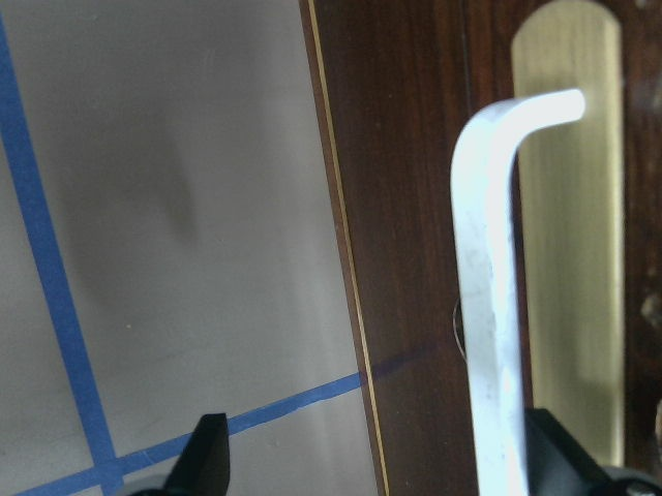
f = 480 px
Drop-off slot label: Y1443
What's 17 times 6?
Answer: 102
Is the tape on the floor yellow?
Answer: No, the floor tape is blue.
Does pixel (481, 296) lie beyond 8 inches of the camera? Format: JSON
Answer: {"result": false}
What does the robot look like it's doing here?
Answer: Probably opening a door by its handle
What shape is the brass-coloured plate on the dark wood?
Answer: It's a long, narrow strip with a rounded top end.
Looking at this photo, is the silver handle at (482, 258) farther from the camera than pixel (450, 237)? Format: JSON
Answer: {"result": false}
the depth at the brass plate at (574, 309)? Give it in inches. Format: JSON
Answer: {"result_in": 5.3}
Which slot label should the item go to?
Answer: Y1443
